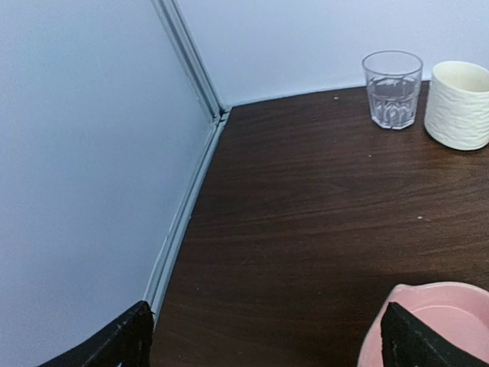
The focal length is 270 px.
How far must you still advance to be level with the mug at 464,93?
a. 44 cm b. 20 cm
b
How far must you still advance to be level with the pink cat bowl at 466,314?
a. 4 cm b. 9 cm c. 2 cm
a
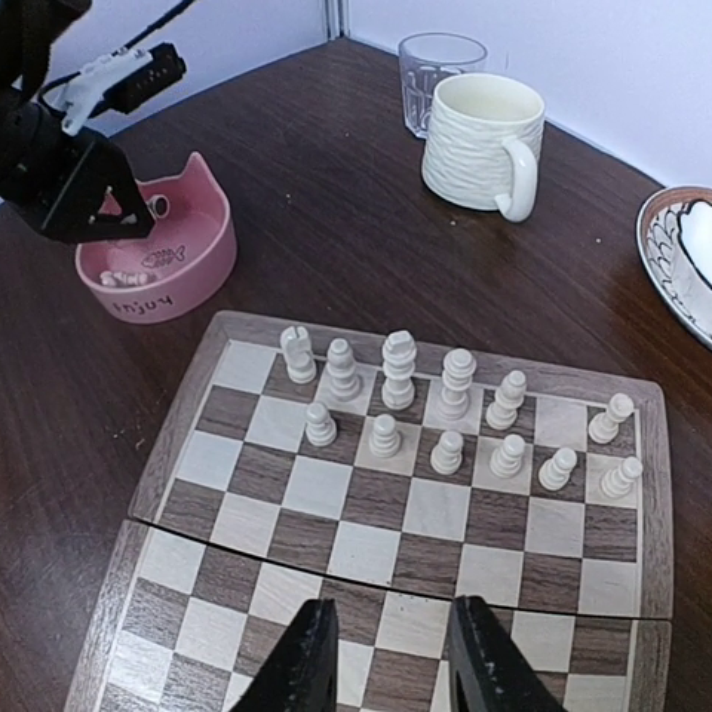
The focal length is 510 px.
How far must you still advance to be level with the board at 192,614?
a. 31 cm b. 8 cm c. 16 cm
b
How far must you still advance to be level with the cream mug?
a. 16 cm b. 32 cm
b
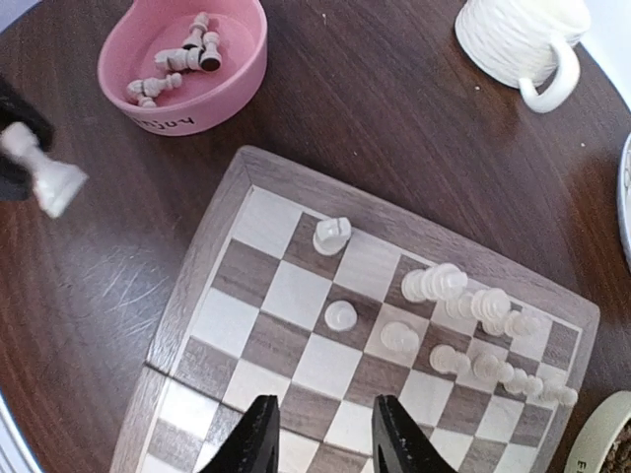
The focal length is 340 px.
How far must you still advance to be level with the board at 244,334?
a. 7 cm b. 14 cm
a
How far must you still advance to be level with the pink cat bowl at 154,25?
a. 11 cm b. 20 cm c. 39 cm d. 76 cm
b
